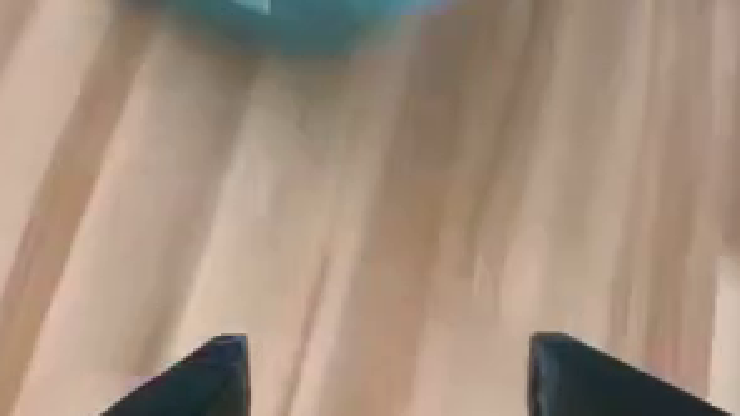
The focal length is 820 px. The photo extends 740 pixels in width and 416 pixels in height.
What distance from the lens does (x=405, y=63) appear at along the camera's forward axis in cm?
35.4

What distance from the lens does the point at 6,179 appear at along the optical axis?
0.917 feet

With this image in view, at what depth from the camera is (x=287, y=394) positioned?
0.293 m

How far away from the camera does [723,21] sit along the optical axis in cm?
43.3

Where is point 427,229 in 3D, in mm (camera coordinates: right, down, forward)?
(23, 9, 335)

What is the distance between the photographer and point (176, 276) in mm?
291

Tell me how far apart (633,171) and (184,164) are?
0.206 metres

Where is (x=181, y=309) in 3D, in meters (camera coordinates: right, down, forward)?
(-0.068, 0.037, 0.288)

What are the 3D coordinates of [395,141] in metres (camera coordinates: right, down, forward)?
(0.010, -0.027, 0.341)

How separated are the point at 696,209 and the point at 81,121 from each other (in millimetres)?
278

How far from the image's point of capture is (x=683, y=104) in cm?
40.6

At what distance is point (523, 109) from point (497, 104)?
1.3 cm

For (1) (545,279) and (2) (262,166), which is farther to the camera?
(1) (545,279)

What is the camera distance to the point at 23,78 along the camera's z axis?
0.958 ft

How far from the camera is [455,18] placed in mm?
372

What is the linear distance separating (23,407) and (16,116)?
103 millimetres

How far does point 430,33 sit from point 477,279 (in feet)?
0.366

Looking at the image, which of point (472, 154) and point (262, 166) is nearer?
point (262, 166)

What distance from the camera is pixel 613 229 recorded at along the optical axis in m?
0.369

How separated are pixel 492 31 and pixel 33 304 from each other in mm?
231

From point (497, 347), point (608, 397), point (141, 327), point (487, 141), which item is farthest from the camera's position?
point (487, 141)

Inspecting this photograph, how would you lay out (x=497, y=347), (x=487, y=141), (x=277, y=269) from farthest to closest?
(x=487, y=141)
(x=497, y=347)
(x=277, y=269)

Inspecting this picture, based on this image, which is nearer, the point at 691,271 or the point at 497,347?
the point at 497,347
